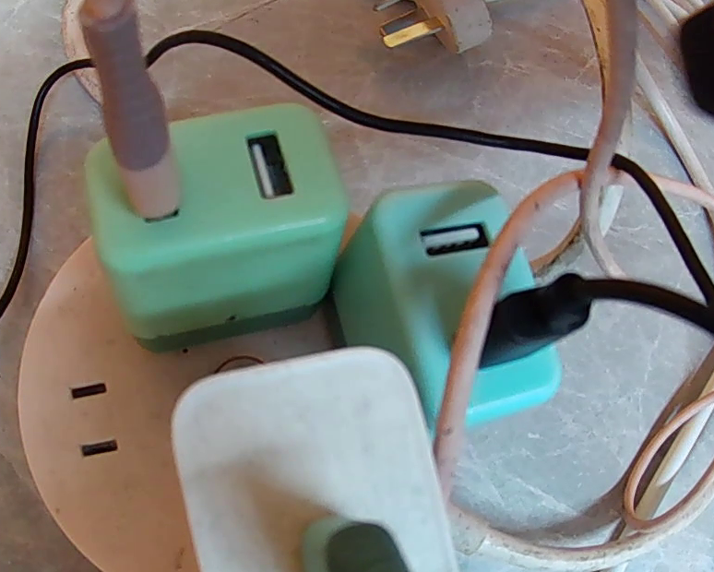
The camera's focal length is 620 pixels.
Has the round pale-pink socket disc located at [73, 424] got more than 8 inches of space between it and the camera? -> Nope.
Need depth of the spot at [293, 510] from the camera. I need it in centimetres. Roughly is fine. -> 7 centimetres.
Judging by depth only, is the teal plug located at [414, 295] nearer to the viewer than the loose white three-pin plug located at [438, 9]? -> Yep.
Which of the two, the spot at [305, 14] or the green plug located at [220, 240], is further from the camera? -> The spot at [305, 14].
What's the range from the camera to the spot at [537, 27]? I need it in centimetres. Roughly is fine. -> 23 centimetres.
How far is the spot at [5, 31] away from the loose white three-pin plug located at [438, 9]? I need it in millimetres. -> 151 millimetres.
